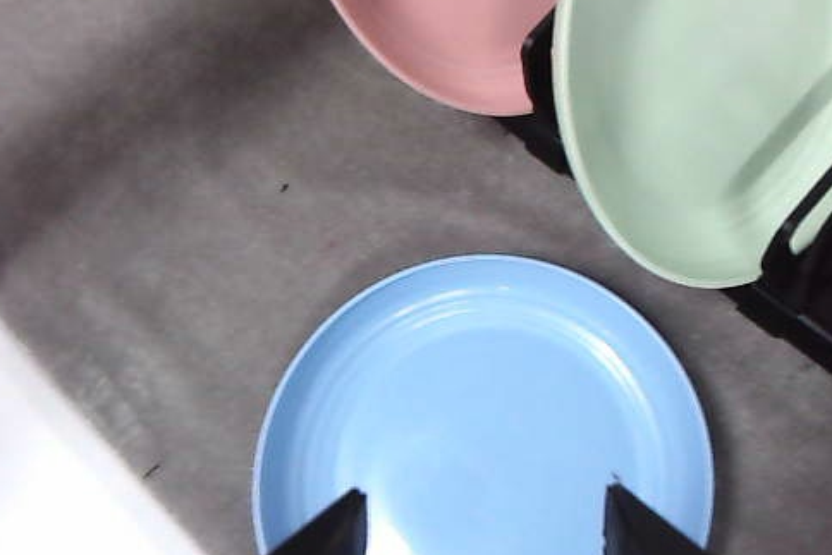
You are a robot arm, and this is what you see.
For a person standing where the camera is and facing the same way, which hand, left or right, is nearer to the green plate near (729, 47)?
Right

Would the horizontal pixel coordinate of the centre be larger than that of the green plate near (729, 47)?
No

